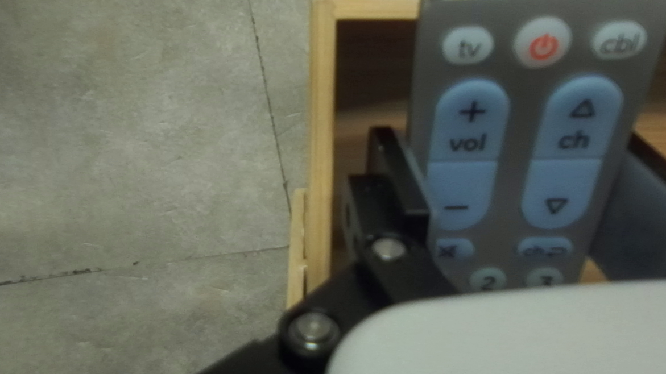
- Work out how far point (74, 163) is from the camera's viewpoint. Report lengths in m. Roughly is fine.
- roughly 0.33 m
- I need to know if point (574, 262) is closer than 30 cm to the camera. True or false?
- true
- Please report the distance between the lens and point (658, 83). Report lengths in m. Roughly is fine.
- roughly 0.22 m
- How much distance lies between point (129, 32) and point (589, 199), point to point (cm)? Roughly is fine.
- roughly 23 cm
